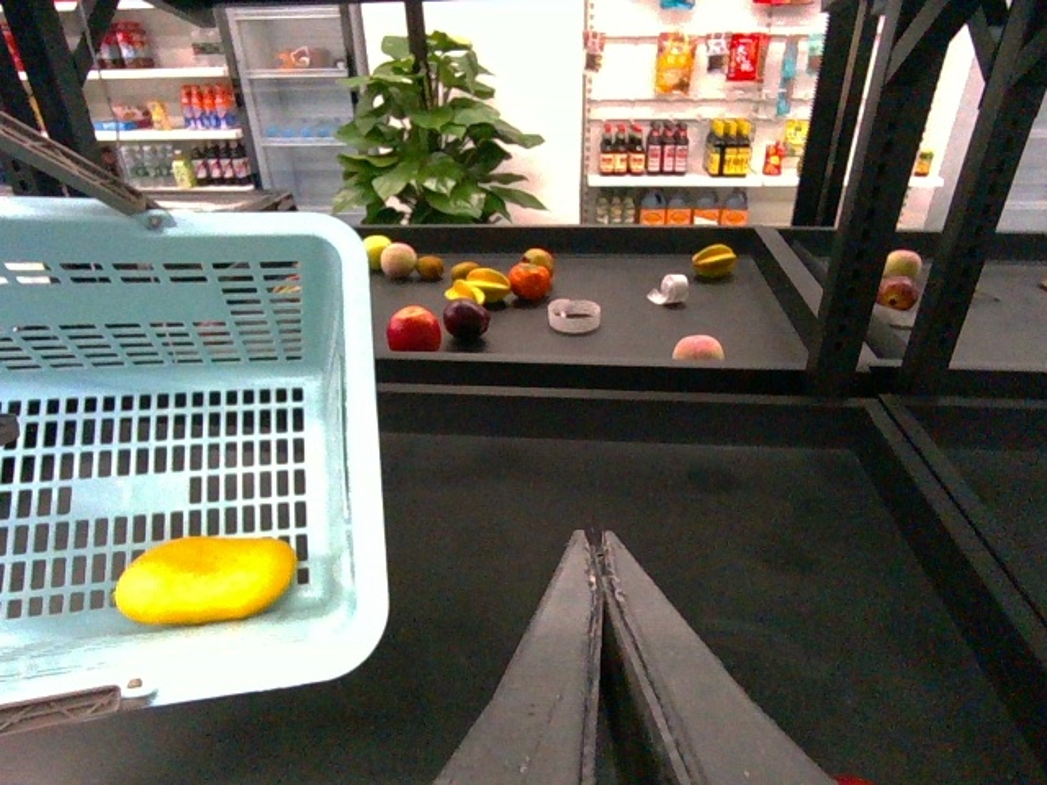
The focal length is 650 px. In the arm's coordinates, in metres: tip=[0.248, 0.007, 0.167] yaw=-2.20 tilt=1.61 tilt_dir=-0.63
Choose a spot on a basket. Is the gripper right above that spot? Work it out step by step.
Basket: pixel (354, 409)
Where the gripper would land: below the picture
Error right in the picture ≈ -0.112 m
Error up in the picture ≈ 0.257 m
Picture right, in the arm's axes = (cos(yaw), sin(yaw)) = (cos(-2.20), sin(-2.20)) = (-0.589, -0.808)
Picture up, in the arm's axes = (-sin(yaw), cos(yaw)) = (0.808, -0.589)
Move = error right × picture right + error up × picture up = -0.112 × (-0.589, -0.808) + 0.257 × (0.808, -0.589) = (0.274, -0.061) m
Target = tip + move = (0.248, 0.007) + (0.274, -0.061) = (0.522, -0.054) m
Distance to move = √(0.274² + (-0.061)²) = 0.281 m
Lined up (within 0.02 m)? 0.281 ≥ 0.02, so no
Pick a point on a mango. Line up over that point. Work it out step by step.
Mango: pixel (205, 581)
Where the gripper would land: below the picture
Error right in the picture ≈ -0.239 m
Error up in the picture ≈ 0.262 m
Picture right, in the arm's axes = (cos(yaw), sin(yaw)) = (cos(-2.20), sin(-2.20)) = (-0.589, -0.808)
Picture up, in the arm's axes = (-sin(yaw), cos(yaw)) = (0.808, -0.589)
Move = error right × picture right + error up × picture up = -0.239 × (-0.589, -0.808) + 0.262 × (0.808, -0.589) = (0.352, 0.039) m
Target = tip + move = (0.248, 0.007) + (0.352, 0.039) = (0.600, 0.046) m
Distance to move = √(0.352² + 0.039²) = 0.354 m
Lined up before the move (within 0.02 m)? 0.354 ≥ 0.02, so no
